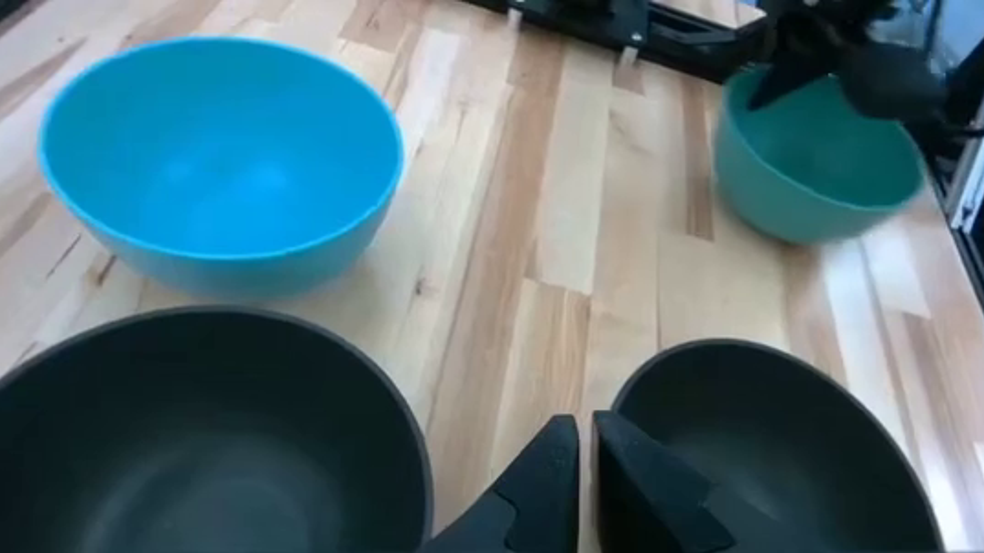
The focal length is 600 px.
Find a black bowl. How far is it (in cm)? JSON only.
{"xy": [746, 412], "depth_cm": 29.5}
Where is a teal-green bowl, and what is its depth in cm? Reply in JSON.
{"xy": [820, 171], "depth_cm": 46.5}
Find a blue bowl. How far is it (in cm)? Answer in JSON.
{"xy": [220, 143], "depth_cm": 32.0}
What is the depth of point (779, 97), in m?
0.439
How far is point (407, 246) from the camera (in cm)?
35.5
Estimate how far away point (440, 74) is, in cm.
45.6
